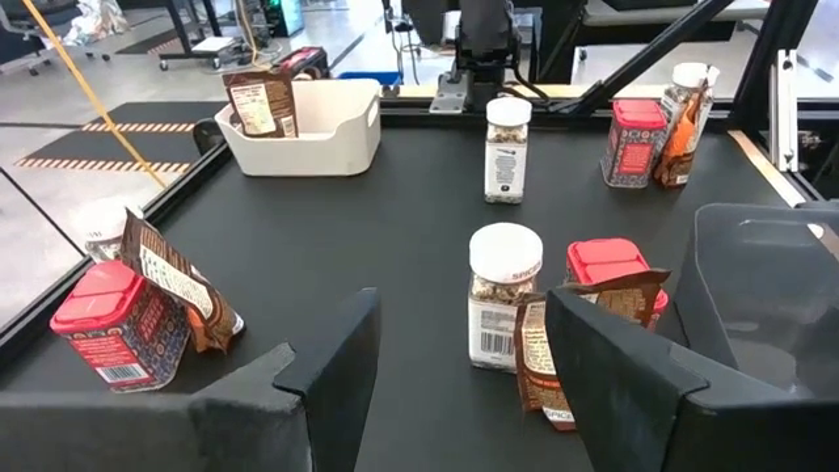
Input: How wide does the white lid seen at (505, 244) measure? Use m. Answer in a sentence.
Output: Edge to edge, the white lid seen at (505, 244) spans 0.04 m.
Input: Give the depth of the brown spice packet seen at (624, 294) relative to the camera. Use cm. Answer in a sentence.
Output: The camera sees the brown spice packet seen at (624, 294) at a depth of 23 cm.
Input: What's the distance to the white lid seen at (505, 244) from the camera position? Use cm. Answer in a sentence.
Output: Seen from the camera, the white lid seen at (505, 244) lies at a depth of 27 cm.
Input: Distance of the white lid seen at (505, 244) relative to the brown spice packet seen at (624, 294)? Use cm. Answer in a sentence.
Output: As the crow flies, the brown spice packet seen at (624, 294) to the white lid seen at (505, 244) is 7 cm.
